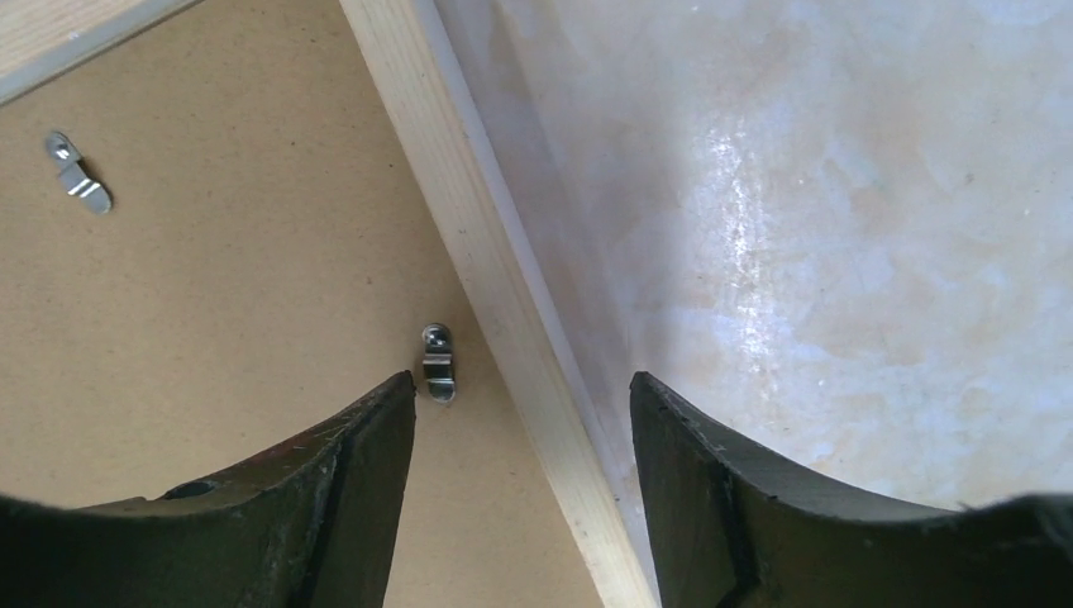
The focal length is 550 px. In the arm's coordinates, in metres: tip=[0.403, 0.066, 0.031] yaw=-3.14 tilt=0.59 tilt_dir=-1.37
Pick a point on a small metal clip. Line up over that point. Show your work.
Small metal clip: pixel (76, 183)
Spot straight below the gripper: (527, 368)
Gap right in the image: about -0.130 m
Gap up in the image: about 0.050 m
Image right, in the arm's axes = (cos(yaw), sin(yaw)) = (cos(-3.14), sin(-3.14)) = (-1.000, -0.002)
Image up, in the arm's axes = (-sin(yaw), cos(yaw)) = (0.002, -1.000)
Move = gap right * image right + gap up * image up = -0.130 * (-1.000, -0.002) + 0.050 * (0.002, -1.000) = (0.130, -0.050) m
Target = tip + move = (0.403, 0.066) + (0.130, -0.050) = (0.533, 0.016) m
Distance to move = sqrt(0.130^2 + (-0.050)^2) = 0.139 m
Lined up to begin with (within 0.02 m)? 0.139 >= 0.02, so no
